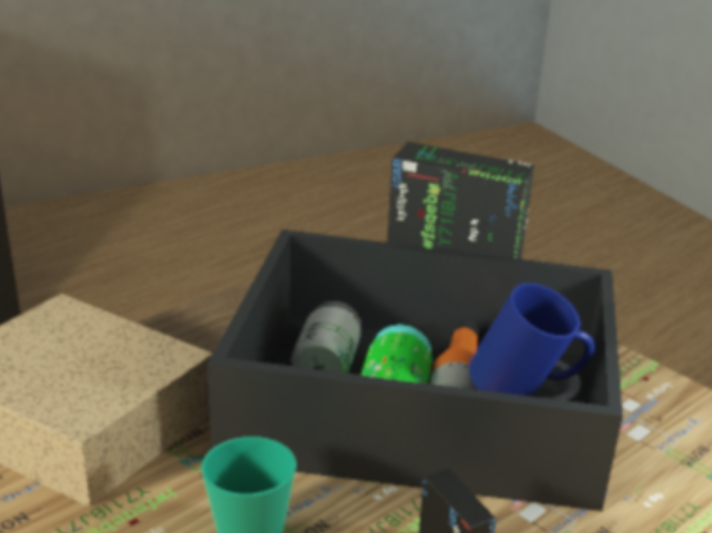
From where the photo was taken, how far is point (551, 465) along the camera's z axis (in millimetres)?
991

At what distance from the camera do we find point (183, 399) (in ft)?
3.535

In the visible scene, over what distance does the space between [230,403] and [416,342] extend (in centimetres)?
23.1

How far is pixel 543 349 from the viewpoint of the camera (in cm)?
101.6

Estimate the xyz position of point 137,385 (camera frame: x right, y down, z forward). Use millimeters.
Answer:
(-214, 119, 1044)

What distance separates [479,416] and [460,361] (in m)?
0.154

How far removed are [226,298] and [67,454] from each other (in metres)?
0.407

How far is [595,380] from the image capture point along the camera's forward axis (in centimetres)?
111.6

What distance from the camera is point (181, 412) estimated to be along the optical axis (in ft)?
3.548

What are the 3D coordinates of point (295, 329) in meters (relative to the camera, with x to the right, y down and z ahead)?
(-0.074, 0.078, 1.288)

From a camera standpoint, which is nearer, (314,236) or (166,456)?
(166,456)

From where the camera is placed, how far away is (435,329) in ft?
4.190

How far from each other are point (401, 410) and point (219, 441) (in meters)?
0.192

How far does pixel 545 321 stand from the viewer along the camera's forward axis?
108.1 cm

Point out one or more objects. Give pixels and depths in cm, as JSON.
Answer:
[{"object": "jar", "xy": [329, 338], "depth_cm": 115.2}, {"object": "mug", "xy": [524, 348], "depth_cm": 101.8}, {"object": "box", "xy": [456, 530], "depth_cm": 88.8}]

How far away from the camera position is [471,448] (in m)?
0.998
